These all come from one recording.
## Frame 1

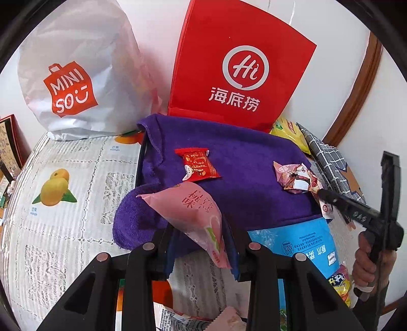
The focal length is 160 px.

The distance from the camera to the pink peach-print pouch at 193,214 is 8.9 cm.
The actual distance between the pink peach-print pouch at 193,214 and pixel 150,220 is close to 7.7 cm.
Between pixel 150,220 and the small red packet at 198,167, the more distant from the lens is the small red packet at 198,167.
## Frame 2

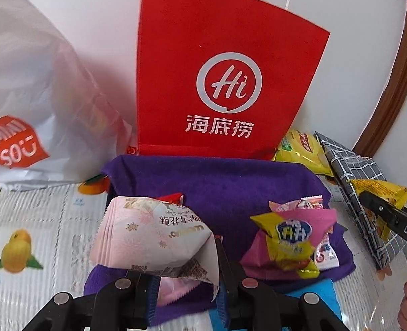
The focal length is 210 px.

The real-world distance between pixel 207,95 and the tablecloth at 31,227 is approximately 29.4 cm.
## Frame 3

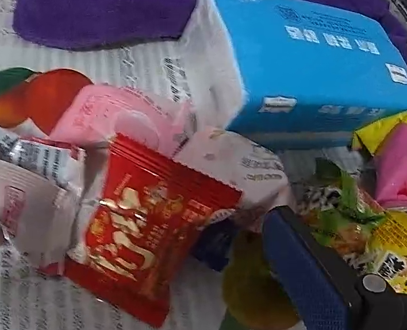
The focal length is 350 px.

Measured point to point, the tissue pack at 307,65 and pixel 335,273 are 12.2 cm apart.
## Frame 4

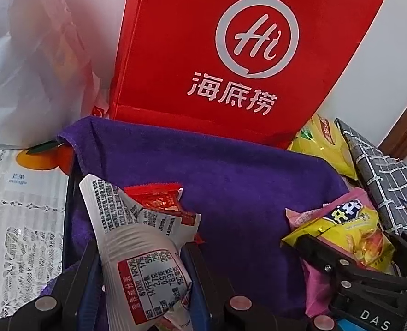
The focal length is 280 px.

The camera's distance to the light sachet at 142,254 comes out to 9.1 cm.
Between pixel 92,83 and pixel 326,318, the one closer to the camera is pixel 326,318.
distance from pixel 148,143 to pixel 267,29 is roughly 16.2 cm
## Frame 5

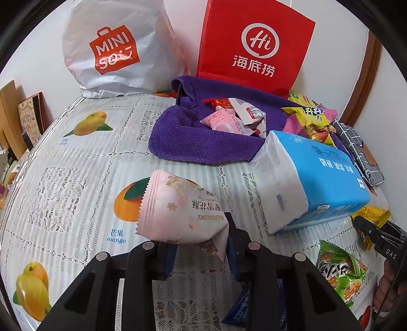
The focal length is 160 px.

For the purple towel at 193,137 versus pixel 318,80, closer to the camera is the purple towel at 193,137.
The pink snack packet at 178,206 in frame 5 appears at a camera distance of 7.6 cm.
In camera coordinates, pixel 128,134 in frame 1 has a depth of 25.4 cm.
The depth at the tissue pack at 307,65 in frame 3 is 17.6 cm.
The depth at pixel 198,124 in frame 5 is 21.1 cm.
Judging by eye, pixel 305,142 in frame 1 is 38.1 cm from the camera.
